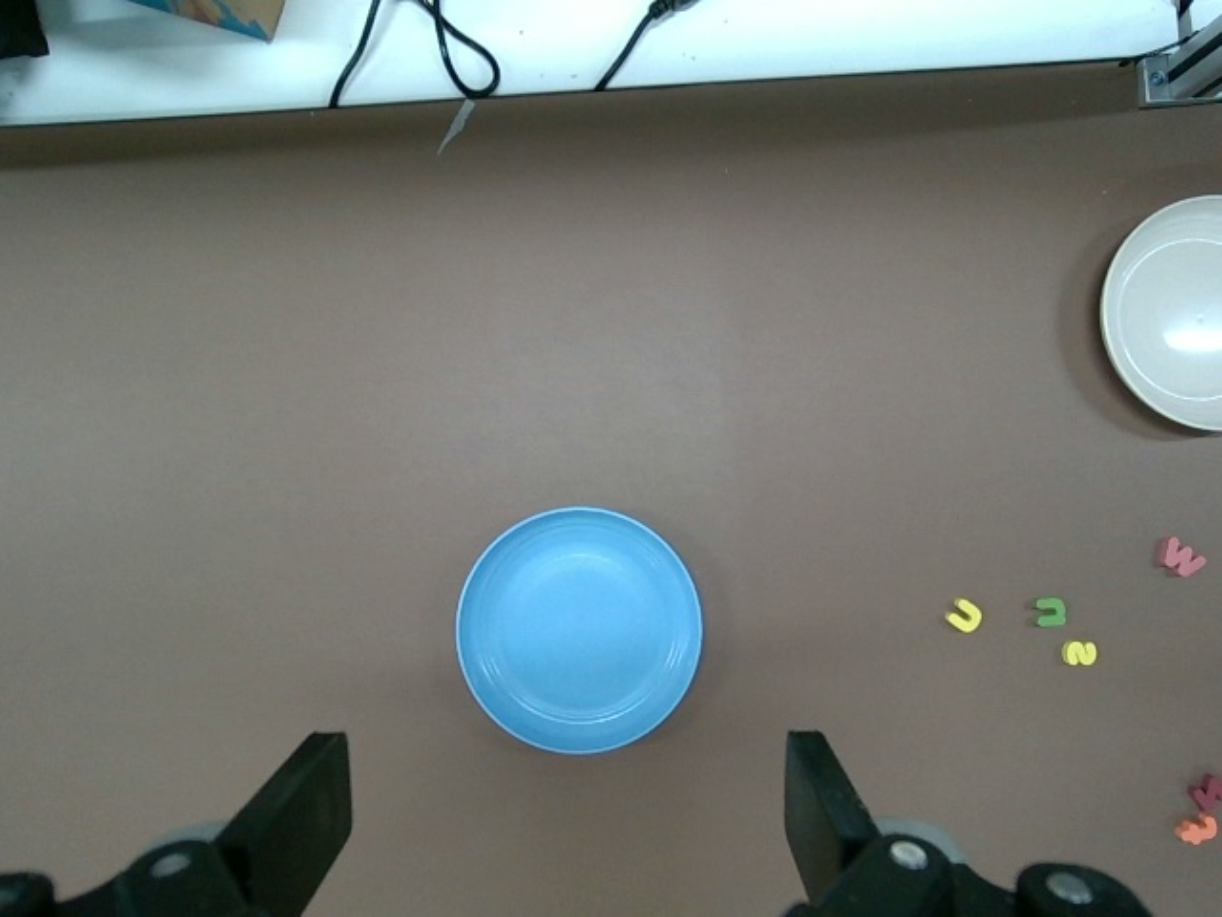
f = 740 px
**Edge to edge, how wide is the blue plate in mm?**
roughly 197 millimeters

